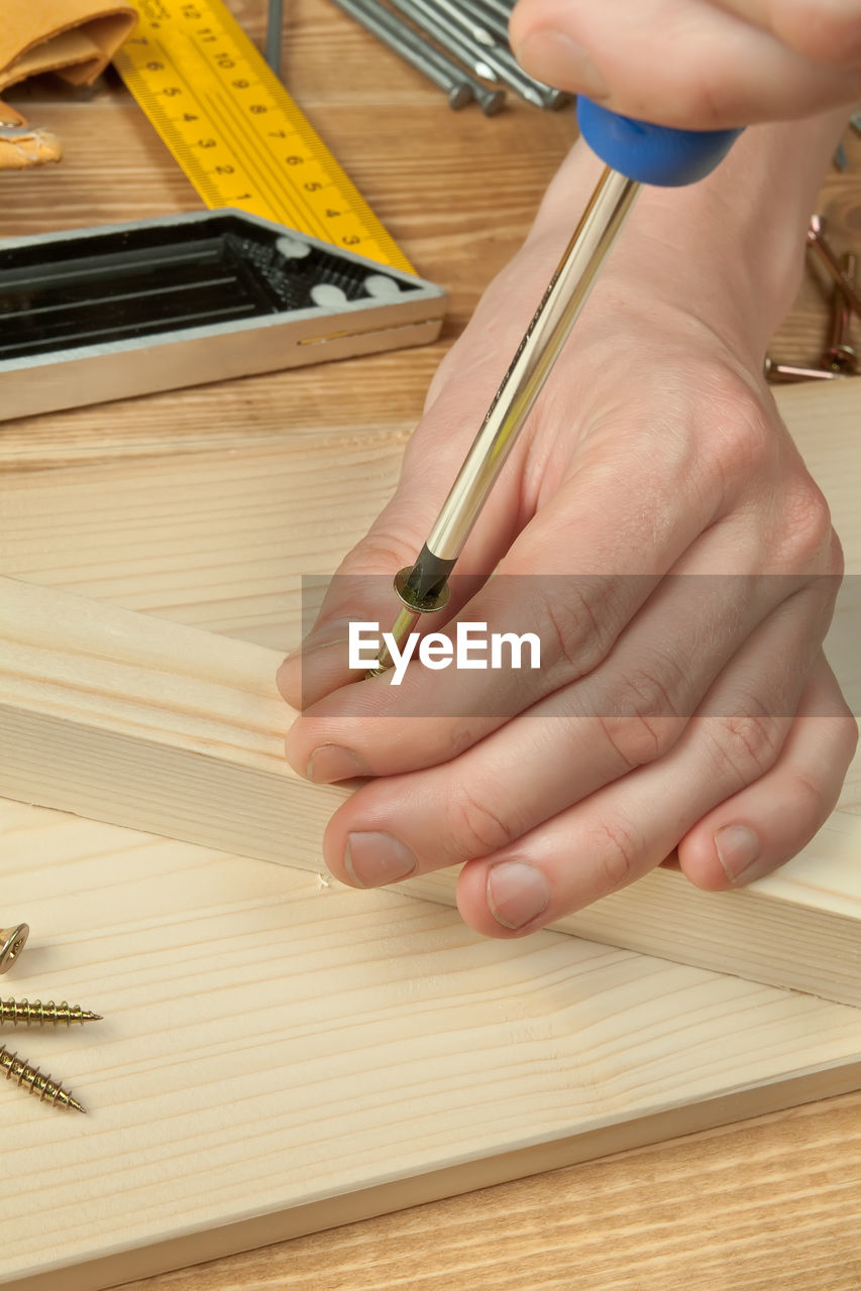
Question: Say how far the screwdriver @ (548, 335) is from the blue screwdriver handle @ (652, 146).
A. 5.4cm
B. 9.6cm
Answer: A

